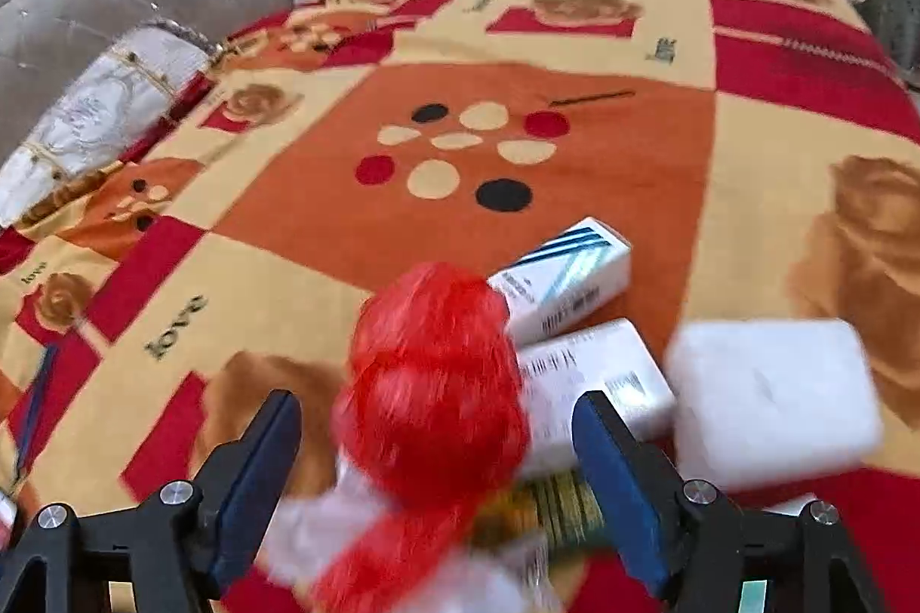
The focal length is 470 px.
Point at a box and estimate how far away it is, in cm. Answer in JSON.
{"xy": [549, 289], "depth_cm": 18.4}
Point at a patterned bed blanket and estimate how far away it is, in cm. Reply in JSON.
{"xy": [709, 102], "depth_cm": 27.6}
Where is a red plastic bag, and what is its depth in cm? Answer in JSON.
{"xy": [427, 415], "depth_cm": 12.2}
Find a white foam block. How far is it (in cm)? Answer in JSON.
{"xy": [775, 401], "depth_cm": 12.2}
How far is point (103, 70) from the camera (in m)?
0.769
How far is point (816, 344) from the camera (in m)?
0.128
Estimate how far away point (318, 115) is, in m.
0.417
